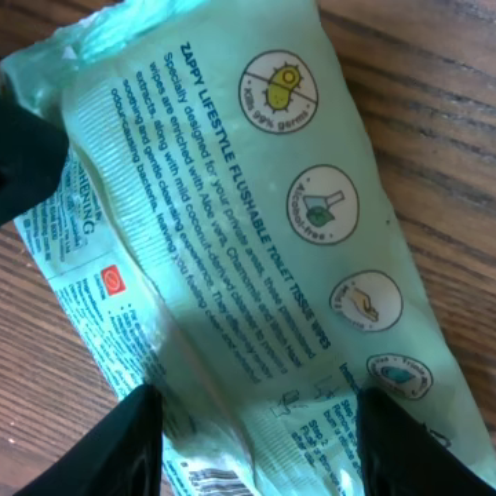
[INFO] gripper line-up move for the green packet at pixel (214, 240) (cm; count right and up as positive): (-1, 4)
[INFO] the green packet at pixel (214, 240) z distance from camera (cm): 8
